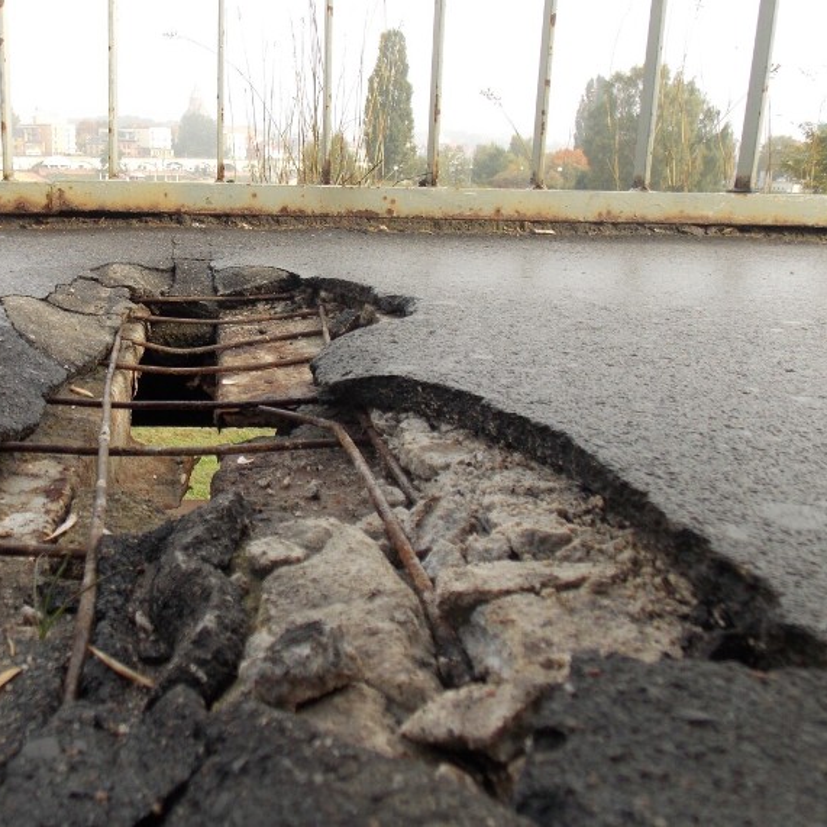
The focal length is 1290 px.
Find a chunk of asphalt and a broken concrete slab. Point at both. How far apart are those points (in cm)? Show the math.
Chunk of asphalt: at (173, 604), depth ≈ 51.1 cm
Broken concrete slab: at (475, 719), depth ≈ 40.9 cm
Offset across the image ≈ 10.3 cm
Depth offset = 51.1 - 40.9 = 10.2 cm
Straight-line distance = √(offset across the image² + depth offset²) = √(10.3² + 10.2²) = 14.5 cm
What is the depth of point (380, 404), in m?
0.737
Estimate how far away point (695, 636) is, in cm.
44.9
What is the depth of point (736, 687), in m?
0.403
